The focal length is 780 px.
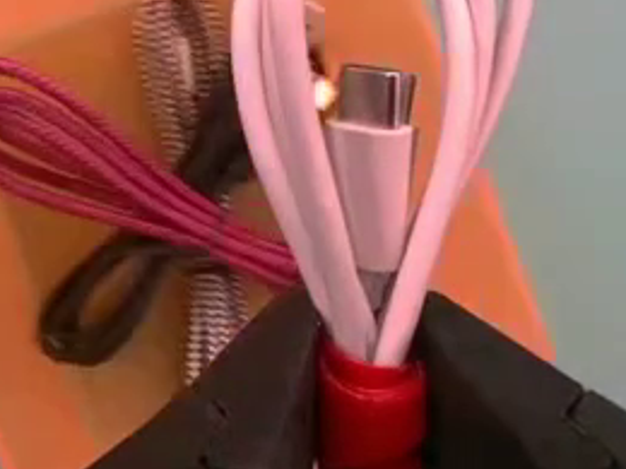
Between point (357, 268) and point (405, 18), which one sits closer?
point (357, 268)

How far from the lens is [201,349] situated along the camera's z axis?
0.754 feet

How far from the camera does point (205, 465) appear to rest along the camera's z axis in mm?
61

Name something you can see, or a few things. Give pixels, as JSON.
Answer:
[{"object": "grey cable", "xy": [167, 49]}, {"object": "black cable", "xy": [107, 287]}, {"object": "dark red cable", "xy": [71, 147]}, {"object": "white USB-C cable", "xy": [396, 32]}]

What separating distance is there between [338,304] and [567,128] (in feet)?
0.668

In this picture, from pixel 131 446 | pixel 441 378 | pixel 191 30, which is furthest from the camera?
pixel 191 30

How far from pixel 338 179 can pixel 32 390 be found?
172 mm

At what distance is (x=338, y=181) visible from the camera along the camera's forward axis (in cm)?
9.3

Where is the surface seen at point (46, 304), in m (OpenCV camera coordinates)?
(-0.076, 0.020, 0.223)

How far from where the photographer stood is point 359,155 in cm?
9.2

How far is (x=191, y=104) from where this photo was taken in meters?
0.226

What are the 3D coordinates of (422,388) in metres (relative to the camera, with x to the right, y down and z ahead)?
(0.012, 0.017, 0.090)

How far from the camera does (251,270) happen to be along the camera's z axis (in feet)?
0.735

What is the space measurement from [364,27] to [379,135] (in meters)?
0.161

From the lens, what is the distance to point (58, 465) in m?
0.233

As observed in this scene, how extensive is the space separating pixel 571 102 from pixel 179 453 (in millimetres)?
238

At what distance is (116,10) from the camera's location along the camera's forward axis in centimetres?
23.3

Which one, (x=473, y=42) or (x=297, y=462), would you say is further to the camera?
(x=473, y=42)
